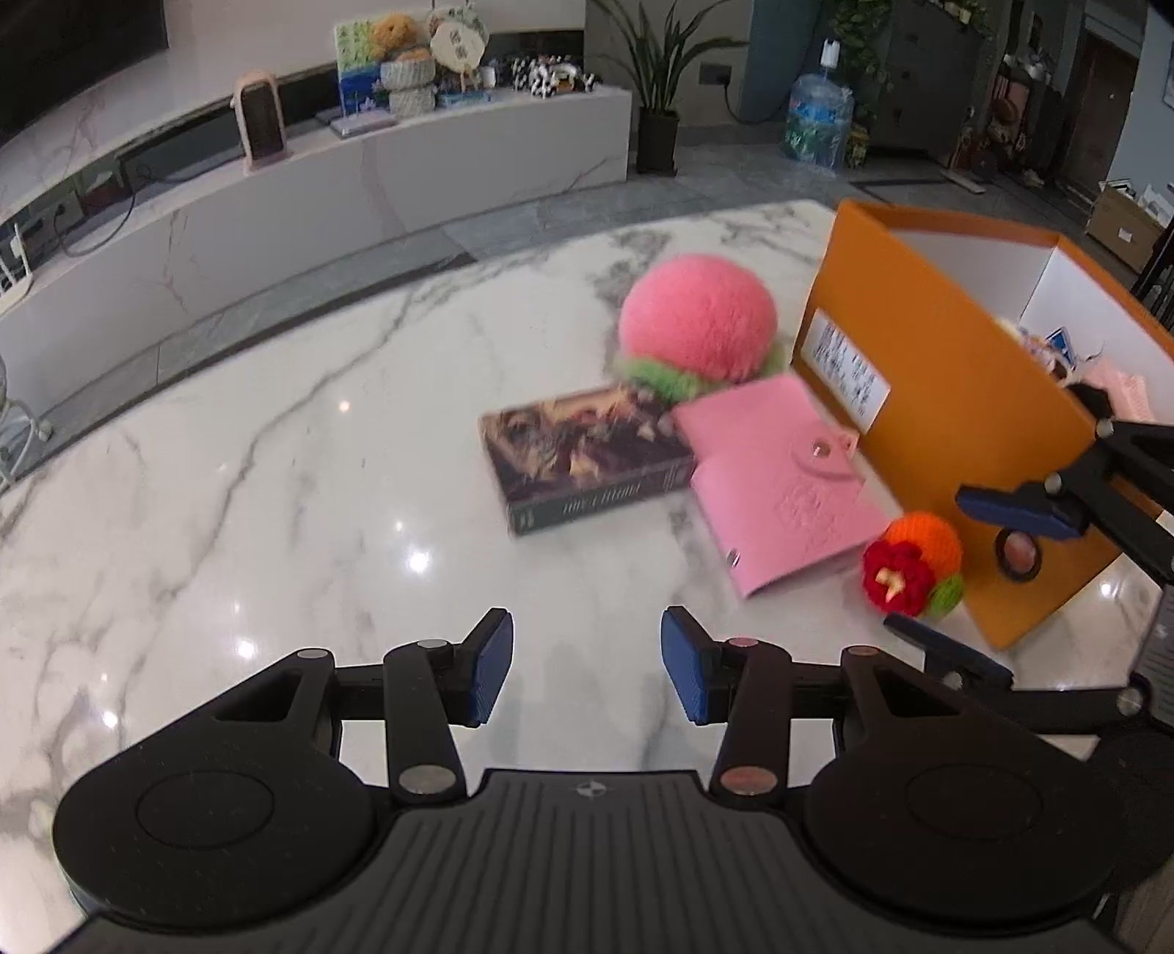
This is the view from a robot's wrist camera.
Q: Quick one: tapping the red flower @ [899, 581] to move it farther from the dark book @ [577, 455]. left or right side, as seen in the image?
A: left
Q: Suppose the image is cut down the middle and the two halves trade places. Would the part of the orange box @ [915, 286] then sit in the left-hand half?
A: yes
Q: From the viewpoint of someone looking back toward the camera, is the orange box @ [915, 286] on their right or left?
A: left
